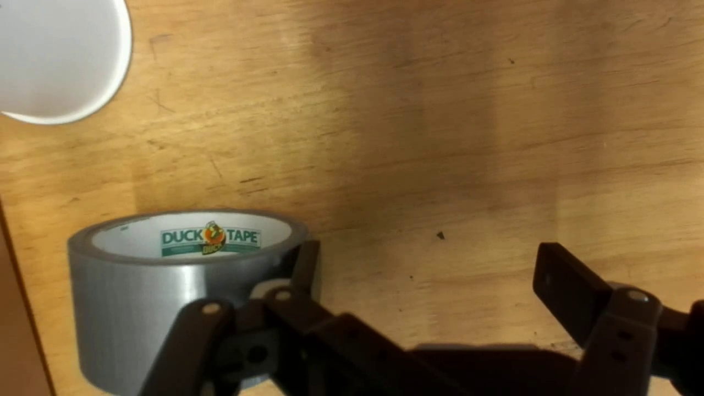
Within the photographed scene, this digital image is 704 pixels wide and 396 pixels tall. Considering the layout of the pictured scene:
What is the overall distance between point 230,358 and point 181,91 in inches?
5.67

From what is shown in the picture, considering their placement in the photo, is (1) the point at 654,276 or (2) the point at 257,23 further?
(1) the point at 654,276

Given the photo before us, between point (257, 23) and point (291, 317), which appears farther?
point (257, 23)

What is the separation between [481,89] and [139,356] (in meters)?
0.188

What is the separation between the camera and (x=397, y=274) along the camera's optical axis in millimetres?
221

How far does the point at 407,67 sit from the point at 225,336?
15.3 cm

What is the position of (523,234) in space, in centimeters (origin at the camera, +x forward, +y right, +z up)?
(21.7, 9.1, -1.8)

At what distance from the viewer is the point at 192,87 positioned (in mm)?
201

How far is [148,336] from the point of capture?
0.138m

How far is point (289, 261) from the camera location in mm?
156

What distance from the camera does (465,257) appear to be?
8.63 inches

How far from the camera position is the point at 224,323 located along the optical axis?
102mm

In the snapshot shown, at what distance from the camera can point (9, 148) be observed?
20.6cm

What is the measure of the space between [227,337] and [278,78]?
5.39 inches

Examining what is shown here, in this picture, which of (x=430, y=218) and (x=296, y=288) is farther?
(x=430, y=218)

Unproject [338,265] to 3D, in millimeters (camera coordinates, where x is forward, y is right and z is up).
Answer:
(219, -8, -35)

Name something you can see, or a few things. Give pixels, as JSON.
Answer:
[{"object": "silver-grey ring-shaped tape roll", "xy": [154, 292]}]

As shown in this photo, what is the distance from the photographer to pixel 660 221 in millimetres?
217
